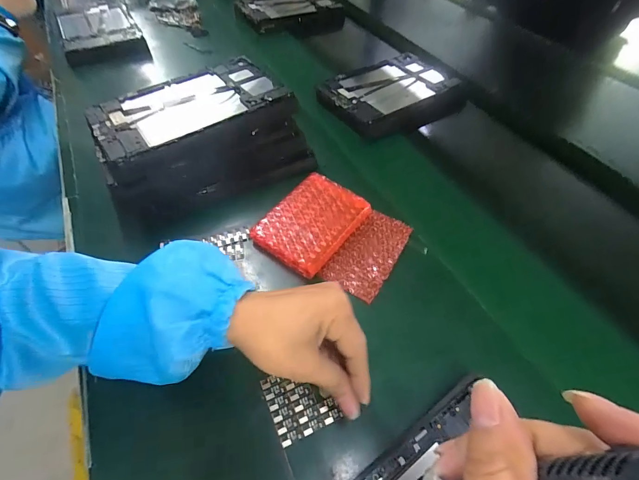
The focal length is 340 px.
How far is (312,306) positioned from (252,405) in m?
0.138

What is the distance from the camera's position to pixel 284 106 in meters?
0.438

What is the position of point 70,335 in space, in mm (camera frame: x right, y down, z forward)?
(-183, 70, 247)

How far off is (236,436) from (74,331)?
15.4cm

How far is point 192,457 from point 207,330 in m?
0.137

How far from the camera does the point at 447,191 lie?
2.178ft

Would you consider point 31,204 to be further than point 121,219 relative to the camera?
Yes

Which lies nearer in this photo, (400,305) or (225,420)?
(225,420)

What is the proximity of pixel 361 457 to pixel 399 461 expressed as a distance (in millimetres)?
37

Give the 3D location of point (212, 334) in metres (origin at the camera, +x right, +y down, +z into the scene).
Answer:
(-0.071, 0.063, 0.224)

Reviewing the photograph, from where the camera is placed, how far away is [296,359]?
23.0cm

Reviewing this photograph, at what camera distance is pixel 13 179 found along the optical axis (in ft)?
2.257

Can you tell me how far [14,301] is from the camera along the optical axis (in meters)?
0.236

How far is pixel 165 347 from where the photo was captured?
21.8 centimetres

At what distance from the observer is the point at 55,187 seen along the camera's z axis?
72.6 cm

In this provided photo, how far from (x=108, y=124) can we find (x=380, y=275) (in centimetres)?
37.2

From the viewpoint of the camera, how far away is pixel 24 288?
0.240 meters

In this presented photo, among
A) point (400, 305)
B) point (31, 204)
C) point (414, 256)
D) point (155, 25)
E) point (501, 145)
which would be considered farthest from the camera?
point (155, 25)

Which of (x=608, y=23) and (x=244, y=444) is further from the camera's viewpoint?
(x=608, y=23)

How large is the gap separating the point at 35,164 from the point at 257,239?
62.8 centimetres

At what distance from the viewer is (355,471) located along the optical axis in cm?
27.1

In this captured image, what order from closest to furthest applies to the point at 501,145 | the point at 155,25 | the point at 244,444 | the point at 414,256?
the point at 244,444 < the point at 414,256 < the point at 501,145 < the point at 155,25

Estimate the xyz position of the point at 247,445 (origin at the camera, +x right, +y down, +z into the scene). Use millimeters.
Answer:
(-61, 174, 284)
